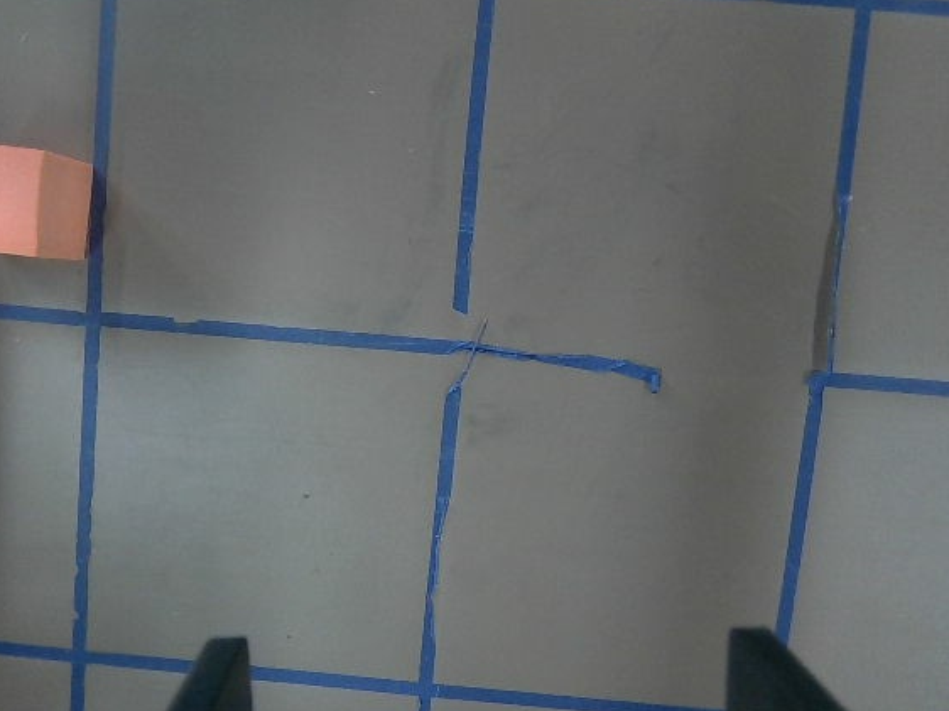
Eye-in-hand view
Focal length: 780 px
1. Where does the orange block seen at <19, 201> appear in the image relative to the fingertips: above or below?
above
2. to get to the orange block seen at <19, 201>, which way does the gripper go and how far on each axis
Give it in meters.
left: 0.253 / up: 0.124 / forward: 0.310
